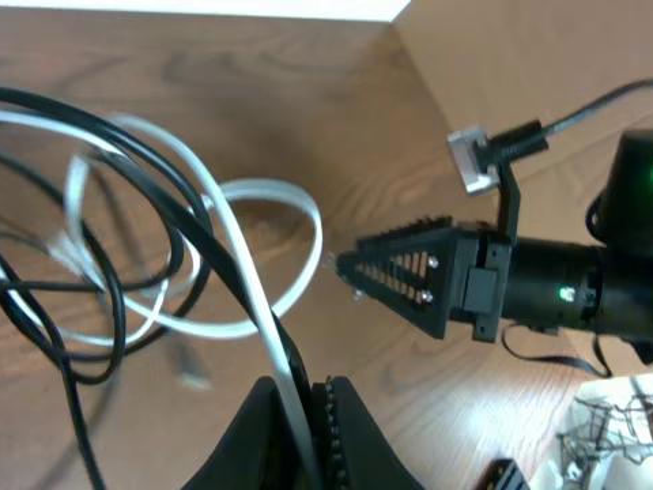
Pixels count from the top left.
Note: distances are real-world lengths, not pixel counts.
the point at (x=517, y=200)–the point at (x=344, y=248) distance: 34 centimeters
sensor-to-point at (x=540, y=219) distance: 84 centimeters
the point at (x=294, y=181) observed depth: 58 centimeters
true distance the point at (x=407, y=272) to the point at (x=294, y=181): 34 centimeters
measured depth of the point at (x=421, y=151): 80 centimeters
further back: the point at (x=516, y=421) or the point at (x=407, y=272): the point at (x=516, y=421)
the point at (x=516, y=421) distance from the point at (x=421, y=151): 47 centimeters
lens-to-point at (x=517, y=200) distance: 27 centimeters
